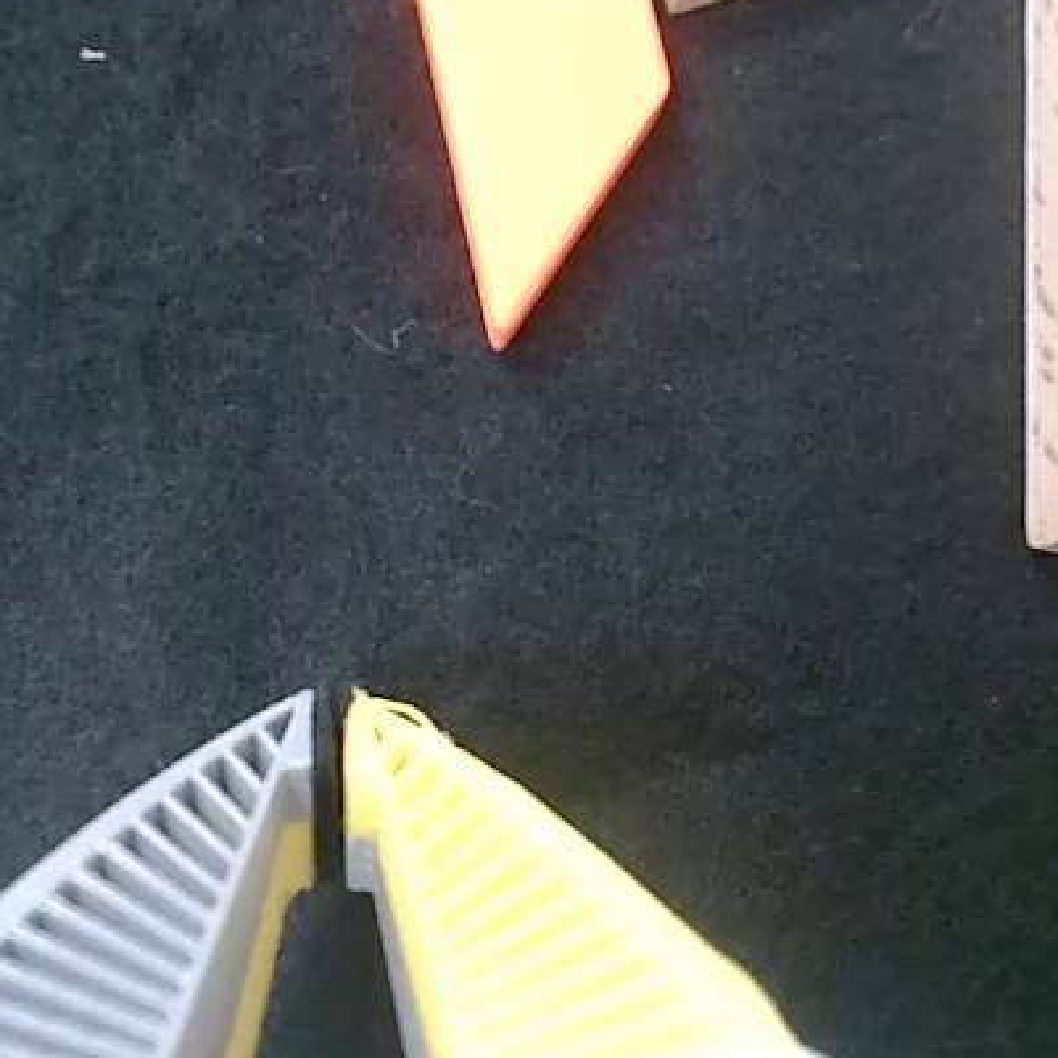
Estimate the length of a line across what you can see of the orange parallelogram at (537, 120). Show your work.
Physical size ≈ 2.4 cm
Endpoints: (447, 139), (669, 93)
Size in pixels = √((669 - 447)² + (139 - 93)²) = 227 px
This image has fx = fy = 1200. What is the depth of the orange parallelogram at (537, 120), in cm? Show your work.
Distance from the camera = focal length · physical size / size in pixels = 1200 · 2.4 / 227 = 12.7 cm
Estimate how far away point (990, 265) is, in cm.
13.4
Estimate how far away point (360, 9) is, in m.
0.14
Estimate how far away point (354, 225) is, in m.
0.14
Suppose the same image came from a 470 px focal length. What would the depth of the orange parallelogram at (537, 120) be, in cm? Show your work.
Distance from the camera = focal length · physical size / size in pixels = 470 · 2.4 / 227 = 5.0 cm
